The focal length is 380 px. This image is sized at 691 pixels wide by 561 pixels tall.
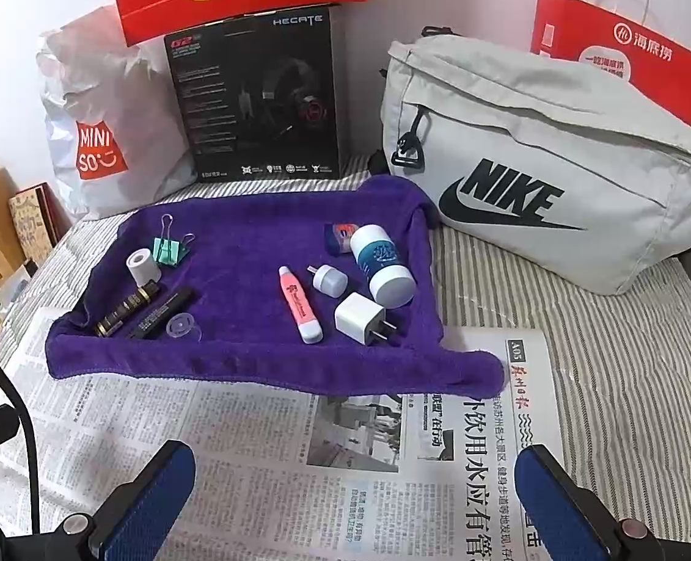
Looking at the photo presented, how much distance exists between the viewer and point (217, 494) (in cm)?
20.6

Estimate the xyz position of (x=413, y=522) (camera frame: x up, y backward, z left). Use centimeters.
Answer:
(-14.2, -18.6, -4.0)

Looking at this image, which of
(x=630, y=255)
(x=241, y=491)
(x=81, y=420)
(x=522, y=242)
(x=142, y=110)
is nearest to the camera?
(x=241, y=491)

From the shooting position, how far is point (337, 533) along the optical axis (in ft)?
0.604

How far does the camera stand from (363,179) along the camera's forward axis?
1.607 ft

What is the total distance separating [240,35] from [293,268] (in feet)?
0.951

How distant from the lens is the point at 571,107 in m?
0.276

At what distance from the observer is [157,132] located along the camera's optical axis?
431 millimetres

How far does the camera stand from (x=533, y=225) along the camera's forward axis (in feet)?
1.045

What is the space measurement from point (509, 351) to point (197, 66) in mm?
466

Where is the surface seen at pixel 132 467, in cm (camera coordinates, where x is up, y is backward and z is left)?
(-13.0, -21.8, 15.8)

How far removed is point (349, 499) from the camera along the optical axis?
0.201m

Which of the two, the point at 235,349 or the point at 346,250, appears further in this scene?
the point at 346,250

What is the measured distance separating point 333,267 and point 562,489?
29.7 cm

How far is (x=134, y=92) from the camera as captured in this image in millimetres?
376

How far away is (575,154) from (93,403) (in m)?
0.475

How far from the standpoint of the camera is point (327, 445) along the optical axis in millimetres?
231

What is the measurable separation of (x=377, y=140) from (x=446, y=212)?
0.704 feet

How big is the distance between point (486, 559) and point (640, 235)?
0.291 metres

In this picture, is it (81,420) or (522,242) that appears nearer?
(81,420)

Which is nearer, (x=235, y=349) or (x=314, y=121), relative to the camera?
(x=235, y=349)

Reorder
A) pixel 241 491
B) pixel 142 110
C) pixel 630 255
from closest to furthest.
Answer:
pixel 241 491
pixel 630 255
pixel 142 110

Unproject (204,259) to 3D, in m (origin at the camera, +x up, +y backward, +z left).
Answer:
(0.026, -0.378, 0.148)
